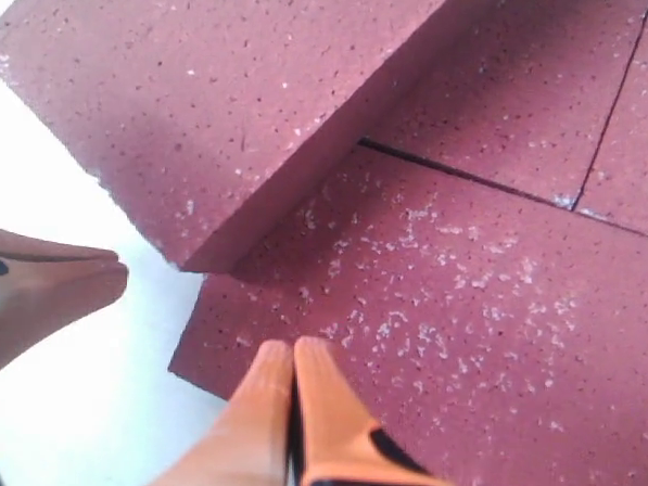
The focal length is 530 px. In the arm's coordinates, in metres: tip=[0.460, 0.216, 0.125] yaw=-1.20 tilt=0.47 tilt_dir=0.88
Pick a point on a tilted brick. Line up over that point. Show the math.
Tilted brick: pixel (226, 109)
Spot straight below the gripper: (349, 331)
Gap right in the picture ≈ -0.037 m
Gap up in the picture ≈ 0.077 m
Picture right, in the arm's axes = (cos(yaw), sin(yaw)) = (cos(-1.20), sin(-1.20)) = (0.362, -0.932)
Picture up, in the arm's axes = (-sin(yaw), cos(yaw)) = (0.932, 0.362)
Move = gap right × picture right + gap up × picture up = -0.037 × (0.362, -0.932) + 0.077 × (0.932, 0.362) = (0.058, 0.062) m
New position = tip + move = (0.460, 0.216) + (0.058, 0.062) = (0.518, 0.278) m
Length of the move = √(0.058² + 0.062²) = 0.085 m
Already lined up (within 0.02 m)? 0.085 ≥ 0.02, so no
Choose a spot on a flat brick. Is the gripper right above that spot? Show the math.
Flat brick: pixel (442, 347)
Spot straight below the gripper: (349, 331)
Gap right in the picture ≈ 0.036 m
Gap up in the picture ≈ -0.004 m
Picture right, in the arm's axes = (cos(yaw), sin(yaw)) = (cos(-1.20), sin(-1.20)) = (0.362, -0.932)
Picture up, in the arm's axes = (-sin(yaw), cos(yaw)) = (0.932, 0.362)
Move = gap right × picture right + gap up × picture up = 0.036 × (0.362, -0.932) + (-0.004) × (0.932, 0.362) = (0.009, -0.035) m
New position = tip + move = (0.460, 0.216) + (0.009, -0.035) = (0.469, 0.181) m
Length of the move = √(0.009² + (-0.035)²) = 0.036 m
Lined up (within 0.02 m)? 0.036 ≥ 0.02, so no
